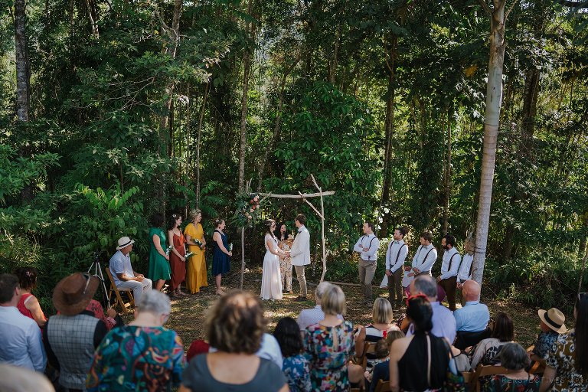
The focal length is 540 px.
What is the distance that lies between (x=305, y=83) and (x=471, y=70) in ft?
12.3

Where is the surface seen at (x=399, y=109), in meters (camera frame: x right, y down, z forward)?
(2.60, -2.15, 13.30)

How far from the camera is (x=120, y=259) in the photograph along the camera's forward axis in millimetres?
7781

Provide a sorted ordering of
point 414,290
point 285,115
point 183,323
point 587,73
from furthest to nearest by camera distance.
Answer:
point 285,115
point 587,73
point 183,323
point 414,290

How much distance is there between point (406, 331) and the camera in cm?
527

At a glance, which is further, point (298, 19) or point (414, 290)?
point (298, 19)

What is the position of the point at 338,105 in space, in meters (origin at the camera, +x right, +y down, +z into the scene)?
(0.87, -1.76, 10.42)

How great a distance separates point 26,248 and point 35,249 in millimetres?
239

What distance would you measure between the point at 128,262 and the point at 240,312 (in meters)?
5.77

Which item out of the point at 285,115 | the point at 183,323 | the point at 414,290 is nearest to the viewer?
the point at 414,290

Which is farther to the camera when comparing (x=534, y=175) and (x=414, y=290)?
(x=534, y=175)

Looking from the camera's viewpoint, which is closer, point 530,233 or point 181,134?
point 530,233

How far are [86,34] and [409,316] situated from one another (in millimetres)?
9007

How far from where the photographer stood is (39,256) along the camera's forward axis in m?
7.56

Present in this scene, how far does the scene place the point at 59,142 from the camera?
30.2 feet

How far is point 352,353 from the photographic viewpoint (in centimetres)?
391

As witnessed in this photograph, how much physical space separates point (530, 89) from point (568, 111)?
42.9 inches

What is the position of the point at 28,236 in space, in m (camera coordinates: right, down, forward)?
(-3.99, 0.62, 8.10)

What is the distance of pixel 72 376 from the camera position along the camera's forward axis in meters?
3.61

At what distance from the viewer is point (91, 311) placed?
12.2 feet

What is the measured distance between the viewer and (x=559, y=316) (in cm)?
471

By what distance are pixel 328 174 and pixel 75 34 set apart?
5.46m

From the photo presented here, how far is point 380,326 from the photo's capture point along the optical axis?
15.7ft
